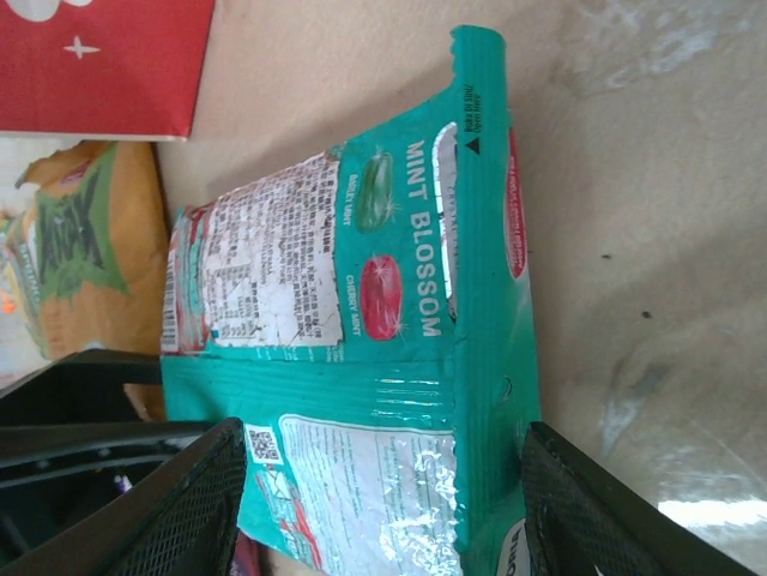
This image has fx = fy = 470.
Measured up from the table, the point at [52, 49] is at 51 mm.
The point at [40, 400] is 72 mm above the table.
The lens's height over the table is 102 mm.
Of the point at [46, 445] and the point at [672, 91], the point at [46, 445] is higher.
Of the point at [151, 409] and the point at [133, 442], the point at [151, 409] is lower.
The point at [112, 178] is 19 mm above the table.
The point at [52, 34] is 51 mm above the table.
